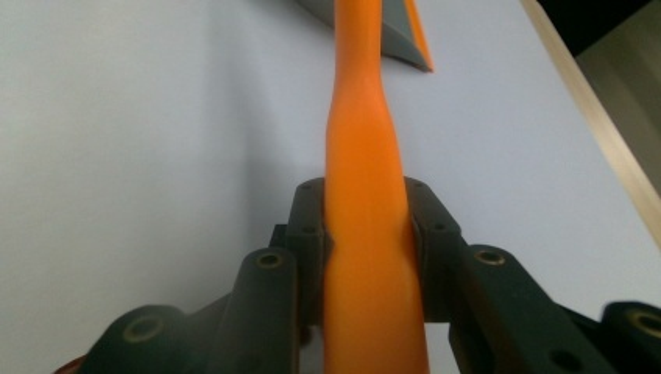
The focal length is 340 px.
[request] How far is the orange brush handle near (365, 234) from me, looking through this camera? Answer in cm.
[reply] 8.2 centimeters
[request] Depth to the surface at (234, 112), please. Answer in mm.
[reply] 164 millimeters
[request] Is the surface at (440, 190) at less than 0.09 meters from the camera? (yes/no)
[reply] no
